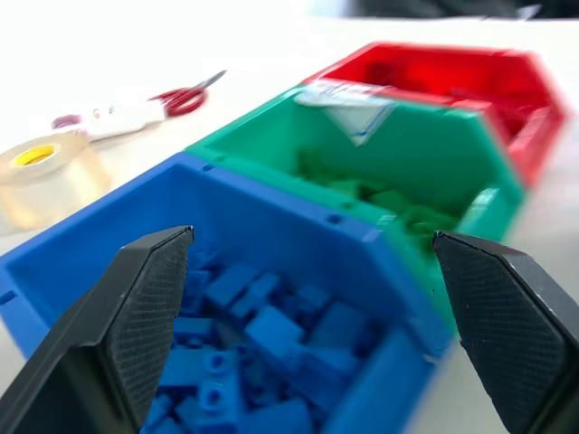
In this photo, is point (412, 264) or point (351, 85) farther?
point (351, 85)

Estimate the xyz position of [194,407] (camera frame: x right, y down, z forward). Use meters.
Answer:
(-0.041, 0.082, 0.153)

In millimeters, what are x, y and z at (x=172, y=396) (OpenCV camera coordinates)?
(-53, 80, 159)

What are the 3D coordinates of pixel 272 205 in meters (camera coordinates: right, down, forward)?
(-0.008, -0.006, 0.173)

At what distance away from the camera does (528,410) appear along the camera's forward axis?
0.210ft

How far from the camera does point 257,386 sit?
0.548ft

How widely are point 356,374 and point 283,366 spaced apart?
0.034m

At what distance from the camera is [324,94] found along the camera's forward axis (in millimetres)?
265

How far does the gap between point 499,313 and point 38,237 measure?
0.208 meters

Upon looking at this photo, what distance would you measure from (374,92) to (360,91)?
1.1 cm

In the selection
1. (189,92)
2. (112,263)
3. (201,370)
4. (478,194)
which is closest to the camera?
(112,263)

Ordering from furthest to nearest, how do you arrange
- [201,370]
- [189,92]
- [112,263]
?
[189,92] → [201,370] → [112,263]

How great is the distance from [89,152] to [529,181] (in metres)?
0.375

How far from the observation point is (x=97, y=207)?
0.195m

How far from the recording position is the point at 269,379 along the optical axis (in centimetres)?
16.9

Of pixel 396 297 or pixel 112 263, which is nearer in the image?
pixel 112 263

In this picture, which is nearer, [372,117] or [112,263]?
[112,263]

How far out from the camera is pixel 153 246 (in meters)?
0.079

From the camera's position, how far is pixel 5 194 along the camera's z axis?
1.055 ft

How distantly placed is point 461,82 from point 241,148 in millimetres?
225

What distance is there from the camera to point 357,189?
0.265 metres

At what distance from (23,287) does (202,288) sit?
9.0cm

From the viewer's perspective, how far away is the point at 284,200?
6.76 inches
